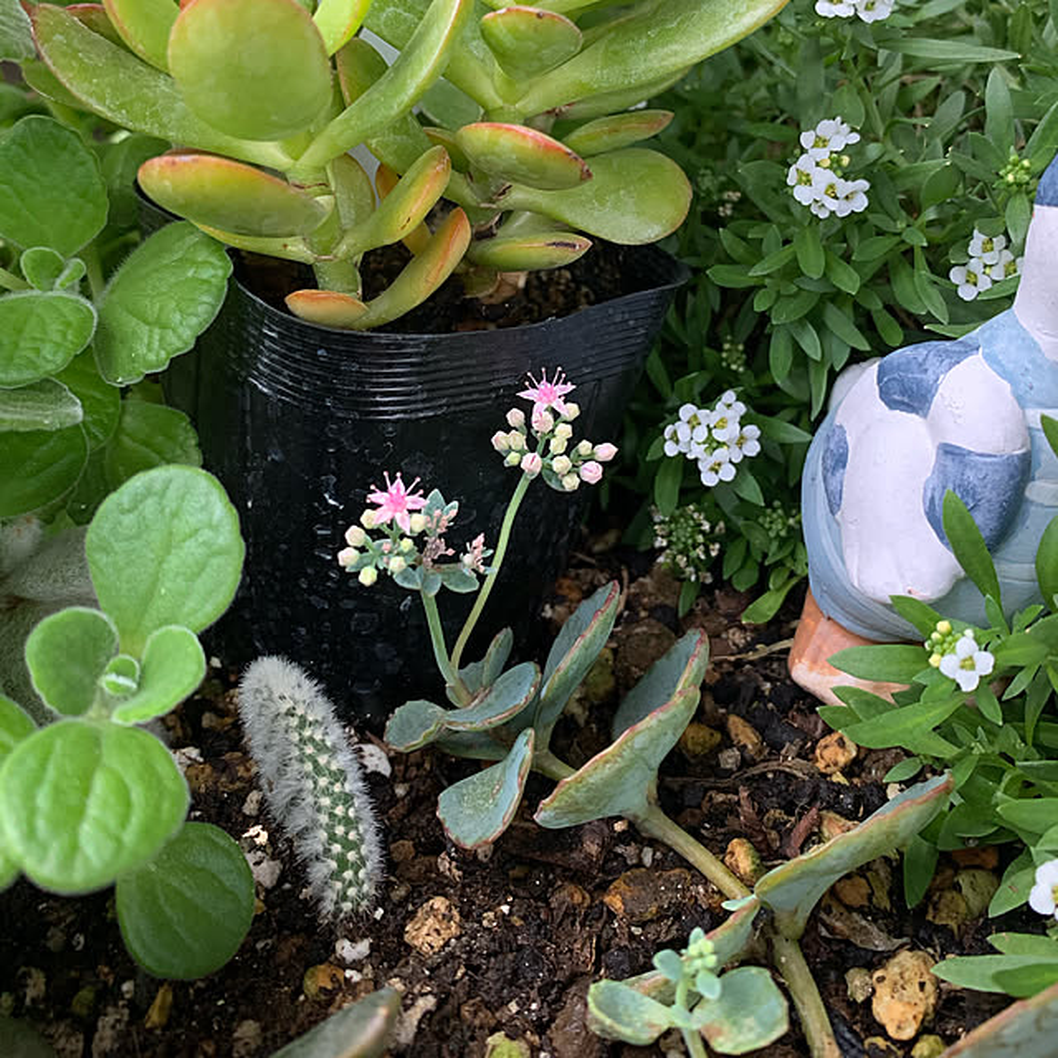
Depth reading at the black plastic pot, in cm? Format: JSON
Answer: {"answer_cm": 35.1}
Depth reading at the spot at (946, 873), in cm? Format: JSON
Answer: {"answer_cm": 35.2}
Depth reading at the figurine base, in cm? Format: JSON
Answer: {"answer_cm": 38.2}
